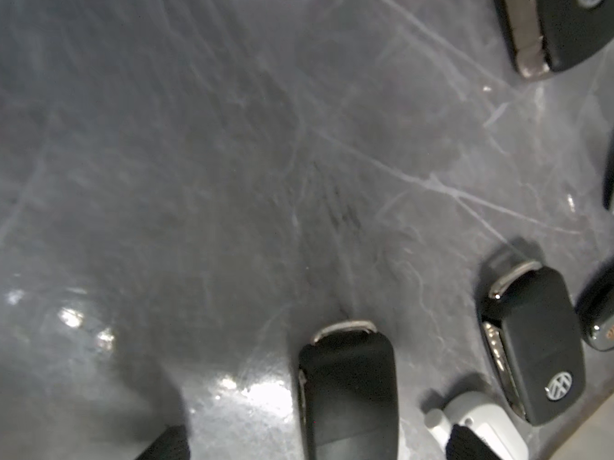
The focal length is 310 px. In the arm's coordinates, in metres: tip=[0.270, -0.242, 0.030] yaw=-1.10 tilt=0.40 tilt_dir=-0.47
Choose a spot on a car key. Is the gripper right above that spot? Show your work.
Car key: pixel (345, 410)
Going straight down, the gripper lands at: (320, 433)
Error right in the picture ≈ 0.008 m
Error up in the picture ≈ 0.006 m
Picture right, in the arm's axes = (cos(yaw), sin(yaw)) = (cos(-1.10), sin(-1.10)) = (0.454, -0.891)
Picture up, in the arm's axes = (-sin(yaw), cos(yaw)) = (0.891, 0.454)
Move = error right × picture right + error up × picture up = 0.008 × (0.454, -0.891) + 0.006 × (0.891, 0.454) = (0.009, -0.004) m
New position = tip + move = (0.270, -0.242) + (0.009, -0.004) = (0.279, -0.246) m
Distance to move = √(0.009² + (-0.004)²) = 0.010 m
Lined up (within 0.02 m)? 0.010 < 0.02, so yes
